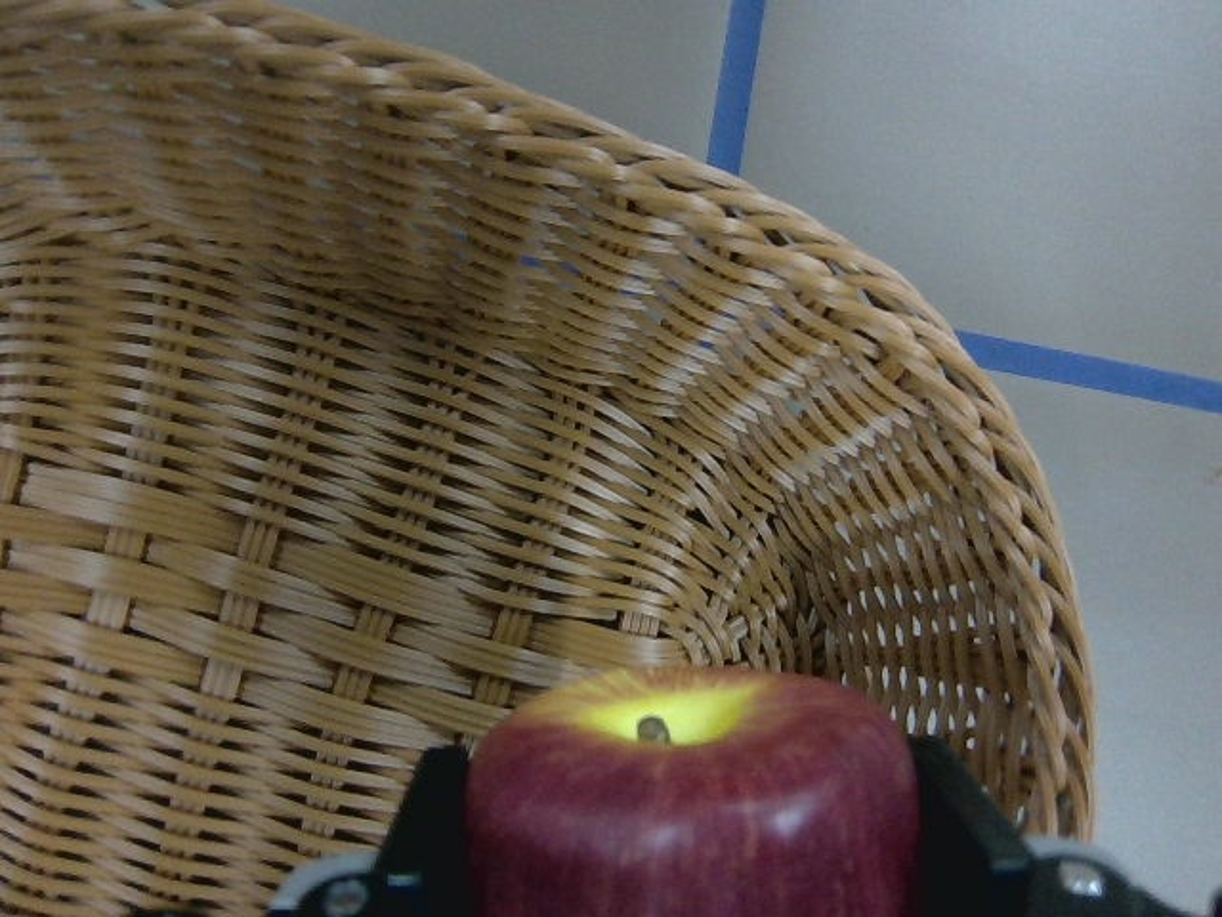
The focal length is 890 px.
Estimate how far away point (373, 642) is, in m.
0.23
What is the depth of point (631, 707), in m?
0.15
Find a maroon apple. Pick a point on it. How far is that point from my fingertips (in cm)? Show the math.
Where the fingertips would meet: pixel (680, 778), depth ≈ 16.0 cm
Maroon apple: pixel (642, 791), depth ≈ 12.6 cm
Forward = object depth - fingertip depth = 12.6 - 16.0 = -3.4 cm
Right of the fingertips ≈ -0.8 cm
Down from the fingertips ≈ -1.1 cm
Distance = sqrt(forward^2 + right^2 + down^2) = sqrt((-3.4)^2 + (-0.8)^2 + (-1.1)^2) = 3.7 cm
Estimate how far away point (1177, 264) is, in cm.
27.8
